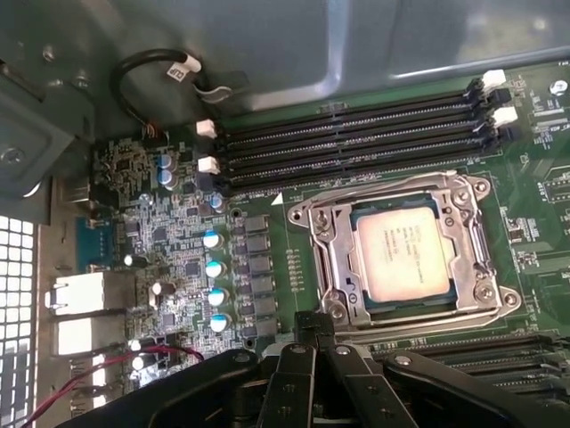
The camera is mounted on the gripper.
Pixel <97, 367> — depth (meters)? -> It's 0.164 meters away.
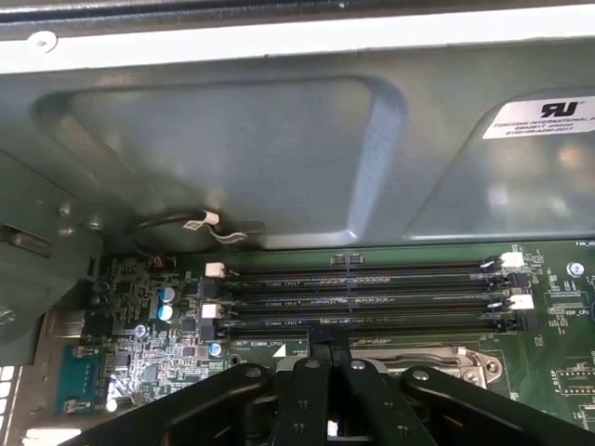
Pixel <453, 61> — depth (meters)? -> It's 0.074 meters away.
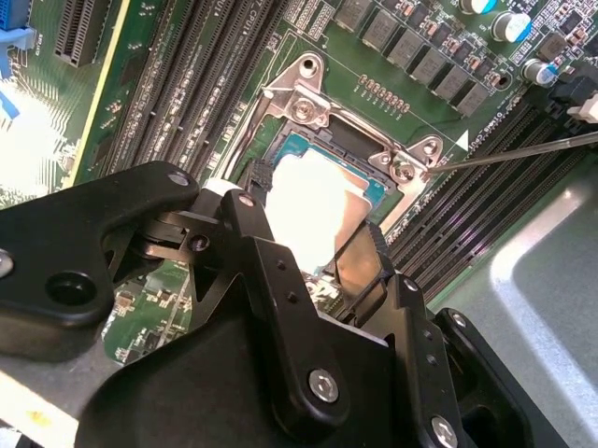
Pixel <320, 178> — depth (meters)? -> It's 0.140 meters away.
